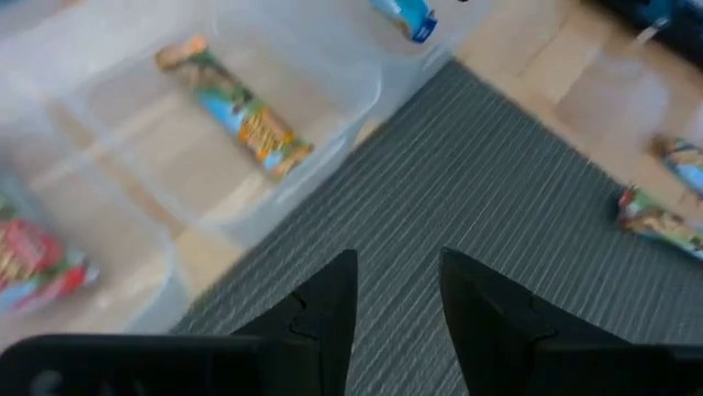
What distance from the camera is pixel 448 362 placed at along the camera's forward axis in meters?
0.231

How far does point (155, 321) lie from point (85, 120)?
15.5cm

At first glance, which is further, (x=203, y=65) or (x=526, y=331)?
(x=203, y=65)

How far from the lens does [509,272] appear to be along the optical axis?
10.43 inches

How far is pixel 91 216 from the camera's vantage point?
0.224 m

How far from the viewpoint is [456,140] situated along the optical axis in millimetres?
304

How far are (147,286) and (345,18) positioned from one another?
0.927ft

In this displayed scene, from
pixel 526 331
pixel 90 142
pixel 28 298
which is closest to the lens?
pixel 526 331

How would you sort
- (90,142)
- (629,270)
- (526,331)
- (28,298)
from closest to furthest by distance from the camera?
(526,331)
(28,298)
(90,142)
(629,270)

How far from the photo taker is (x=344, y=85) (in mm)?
305

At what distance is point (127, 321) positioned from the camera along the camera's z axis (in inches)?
8.06

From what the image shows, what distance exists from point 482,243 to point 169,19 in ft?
1.037

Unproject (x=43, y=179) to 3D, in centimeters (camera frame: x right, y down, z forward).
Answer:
(-20.2, -1.5, 22.8)

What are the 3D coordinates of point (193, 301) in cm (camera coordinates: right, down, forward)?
(-9.8, 6.0, 21.5)

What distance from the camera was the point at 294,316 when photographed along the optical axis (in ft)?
0.211

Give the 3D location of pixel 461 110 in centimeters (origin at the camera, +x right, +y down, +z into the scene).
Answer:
(9.6, -8.2, 31.9)

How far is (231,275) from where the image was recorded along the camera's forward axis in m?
0.226

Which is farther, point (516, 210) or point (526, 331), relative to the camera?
point (516, 210)

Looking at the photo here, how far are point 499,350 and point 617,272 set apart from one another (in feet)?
0.929

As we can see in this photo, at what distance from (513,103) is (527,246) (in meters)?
0.141

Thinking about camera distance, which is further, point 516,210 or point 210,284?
point 516,210

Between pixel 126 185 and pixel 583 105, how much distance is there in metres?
0.407

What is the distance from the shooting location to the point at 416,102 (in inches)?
12.28
